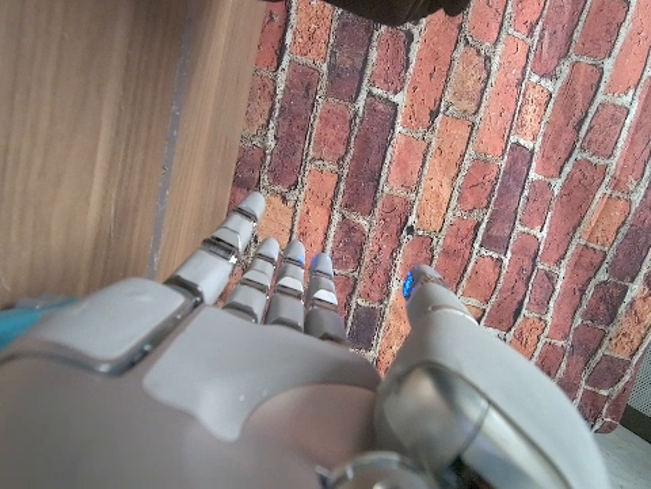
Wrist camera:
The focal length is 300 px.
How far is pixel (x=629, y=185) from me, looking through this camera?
58.8 centimeters

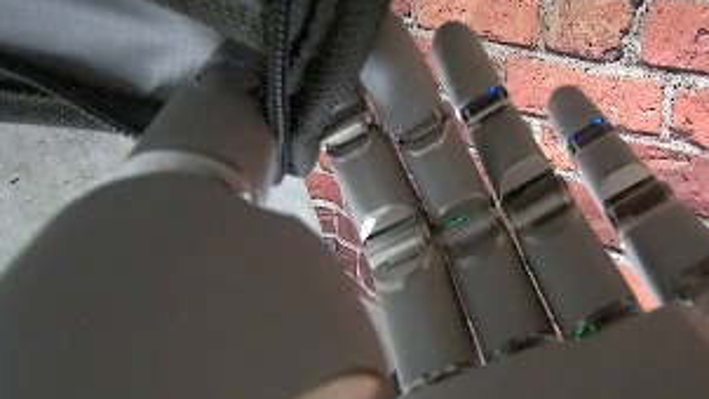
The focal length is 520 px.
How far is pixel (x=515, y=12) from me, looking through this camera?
54.4 centimeters

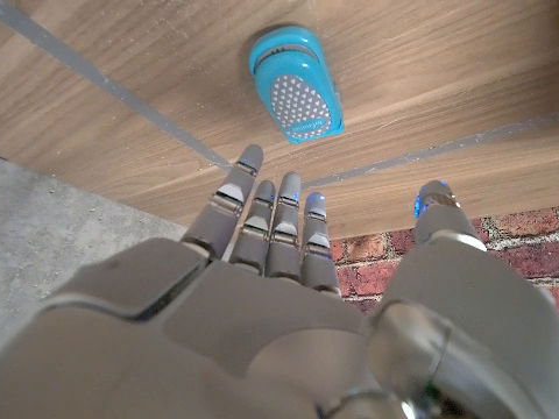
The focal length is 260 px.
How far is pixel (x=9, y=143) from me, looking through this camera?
32.0 centimeters

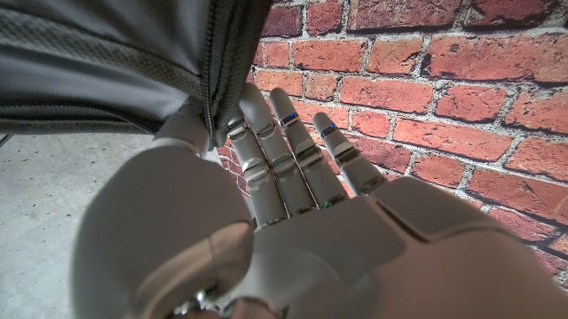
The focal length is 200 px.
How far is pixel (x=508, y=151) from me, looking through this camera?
35.1 centimeters

